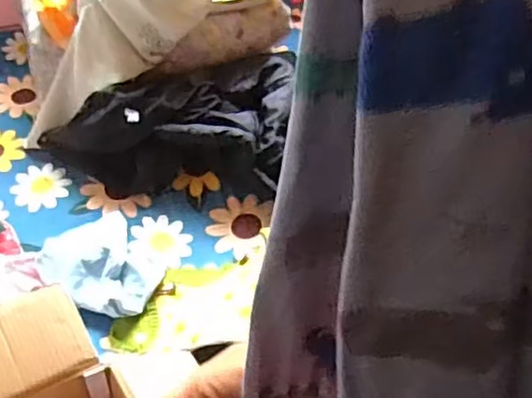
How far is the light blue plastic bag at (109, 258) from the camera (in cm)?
124.1
